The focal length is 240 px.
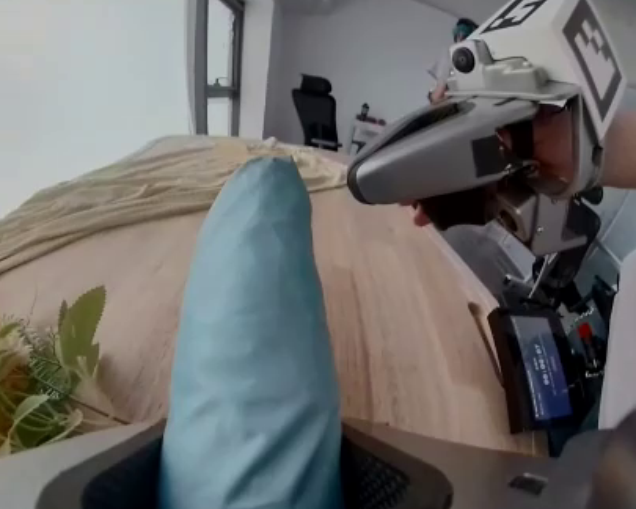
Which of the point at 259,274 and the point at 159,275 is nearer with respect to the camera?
the point at 259,274

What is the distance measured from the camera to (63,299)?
127 mm

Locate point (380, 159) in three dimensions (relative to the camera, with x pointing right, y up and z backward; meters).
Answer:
(0.035, 0.052, -0.133)

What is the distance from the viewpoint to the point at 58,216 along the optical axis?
0.633 ft

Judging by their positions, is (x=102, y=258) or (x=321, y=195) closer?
(x=102, y=258)

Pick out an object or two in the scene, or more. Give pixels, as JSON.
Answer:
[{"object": "umbrella", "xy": [248, 421]}]

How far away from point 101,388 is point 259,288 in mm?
133

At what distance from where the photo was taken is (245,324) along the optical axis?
0.07 m

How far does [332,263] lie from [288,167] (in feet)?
0.56

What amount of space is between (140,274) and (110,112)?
3.519ft

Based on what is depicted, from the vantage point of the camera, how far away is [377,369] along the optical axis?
6.96 inches

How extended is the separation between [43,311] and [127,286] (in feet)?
0.27

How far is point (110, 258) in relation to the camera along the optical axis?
185mm

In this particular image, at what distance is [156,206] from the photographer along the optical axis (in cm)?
27.2

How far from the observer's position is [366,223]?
1.283 ft

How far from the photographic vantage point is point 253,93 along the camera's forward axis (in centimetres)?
216.4

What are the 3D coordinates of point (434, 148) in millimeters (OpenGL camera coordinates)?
(59, 54, -120)
